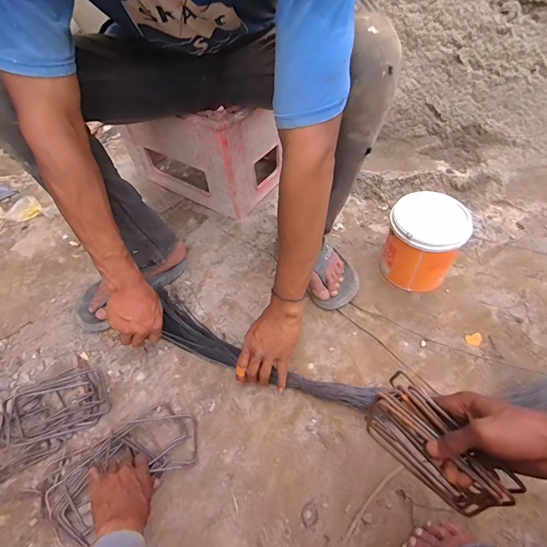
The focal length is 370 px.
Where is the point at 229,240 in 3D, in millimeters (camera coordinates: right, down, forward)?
(-118, -88, 985)

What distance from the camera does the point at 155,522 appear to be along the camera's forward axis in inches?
23.60

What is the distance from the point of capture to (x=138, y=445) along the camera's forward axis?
66.8cm

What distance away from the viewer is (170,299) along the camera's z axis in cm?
88.8

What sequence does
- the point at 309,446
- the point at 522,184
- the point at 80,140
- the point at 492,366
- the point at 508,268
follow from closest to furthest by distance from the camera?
the point at 80,140 < the point at 309,446 < the point at 492,366 < the point at 508,268 < the point at 522,184

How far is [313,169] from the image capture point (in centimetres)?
48.4

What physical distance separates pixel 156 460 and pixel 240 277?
43.3 cm

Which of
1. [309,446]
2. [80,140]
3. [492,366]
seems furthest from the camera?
[492,366]

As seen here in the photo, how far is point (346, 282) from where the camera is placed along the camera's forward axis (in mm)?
864

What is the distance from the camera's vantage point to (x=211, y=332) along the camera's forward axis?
82.0 cm

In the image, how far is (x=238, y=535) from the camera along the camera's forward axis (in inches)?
23.20

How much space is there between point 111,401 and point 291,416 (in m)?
0.360

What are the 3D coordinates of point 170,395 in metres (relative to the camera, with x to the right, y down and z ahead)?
(-0.206, 0.244, 0.738)

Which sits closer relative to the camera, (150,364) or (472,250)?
(150,364)

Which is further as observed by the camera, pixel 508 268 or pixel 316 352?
pixel 508 268

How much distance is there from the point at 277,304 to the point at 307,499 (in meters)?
0.329

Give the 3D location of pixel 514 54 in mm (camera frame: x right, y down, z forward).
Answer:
(710, -648, 1088)

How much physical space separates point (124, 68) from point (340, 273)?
1.988ft

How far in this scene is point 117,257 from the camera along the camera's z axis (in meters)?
0.631

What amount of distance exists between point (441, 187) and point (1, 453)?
1199 mm

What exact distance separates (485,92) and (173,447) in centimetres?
123.3

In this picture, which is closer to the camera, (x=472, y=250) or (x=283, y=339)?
(x=283, y=339)

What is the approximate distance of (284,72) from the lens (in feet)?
1.531
